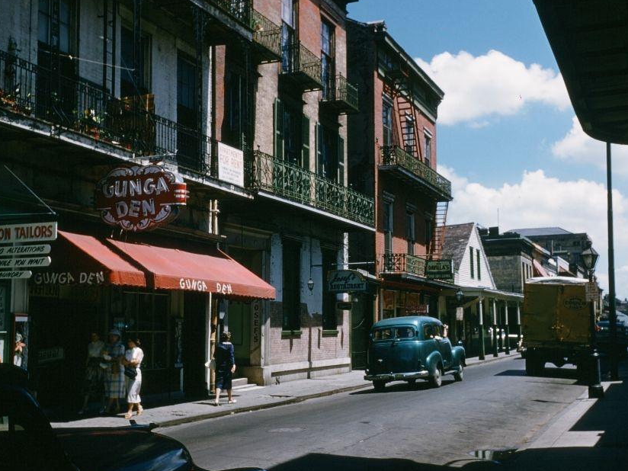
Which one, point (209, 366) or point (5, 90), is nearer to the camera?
point (5, 90)

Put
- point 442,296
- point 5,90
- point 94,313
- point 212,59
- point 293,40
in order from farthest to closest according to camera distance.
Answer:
point 442,296, point 293,40, point 212,59, point 94,313, point 5,90

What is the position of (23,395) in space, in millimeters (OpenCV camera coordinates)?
(-1156, 639, 3017)

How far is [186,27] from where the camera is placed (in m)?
18.5

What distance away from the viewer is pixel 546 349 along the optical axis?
24.2 m

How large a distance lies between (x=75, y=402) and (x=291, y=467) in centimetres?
749

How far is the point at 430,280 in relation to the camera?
3410 cm

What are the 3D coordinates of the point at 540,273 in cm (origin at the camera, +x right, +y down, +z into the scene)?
(2059, 343, 6685)

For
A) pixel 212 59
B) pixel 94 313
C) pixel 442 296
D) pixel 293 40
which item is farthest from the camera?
pixel 442 296

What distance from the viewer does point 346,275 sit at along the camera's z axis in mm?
24902

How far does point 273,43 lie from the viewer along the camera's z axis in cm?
2214

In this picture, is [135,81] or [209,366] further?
[209,366]

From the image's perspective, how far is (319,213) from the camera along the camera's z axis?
23.1 m

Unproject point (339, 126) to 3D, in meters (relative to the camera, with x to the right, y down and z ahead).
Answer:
(0.94, -3.97, 27.22)

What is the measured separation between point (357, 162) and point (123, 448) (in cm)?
2754

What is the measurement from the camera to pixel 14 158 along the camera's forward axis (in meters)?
13.1

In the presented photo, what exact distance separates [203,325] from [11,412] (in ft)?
53.0

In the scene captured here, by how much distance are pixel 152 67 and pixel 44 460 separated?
1524cm

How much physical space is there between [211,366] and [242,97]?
25.2ft

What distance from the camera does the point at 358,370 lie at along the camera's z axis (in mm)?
28735

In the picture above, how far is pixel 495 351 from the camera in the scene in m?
40.2

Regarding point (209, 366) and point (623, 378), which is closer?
point (209, 366)

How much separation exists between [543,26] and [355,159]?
24130mm
